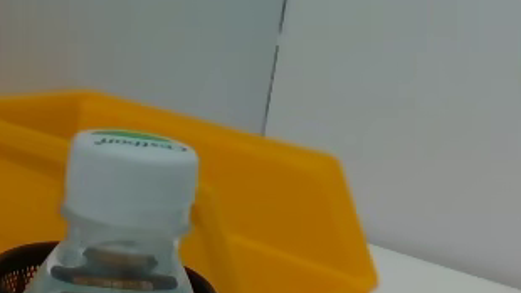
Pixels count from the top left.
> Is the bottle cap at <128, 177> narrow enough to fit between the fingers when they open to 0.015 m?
No.
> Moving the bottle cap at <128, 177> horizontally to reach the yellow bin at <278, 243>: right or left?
Right.
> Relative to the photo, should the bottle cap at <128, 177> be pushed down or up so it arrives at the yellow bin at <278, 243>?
Down.
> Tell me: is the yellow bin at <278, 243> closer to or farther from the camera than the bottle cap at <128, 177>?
Farther.
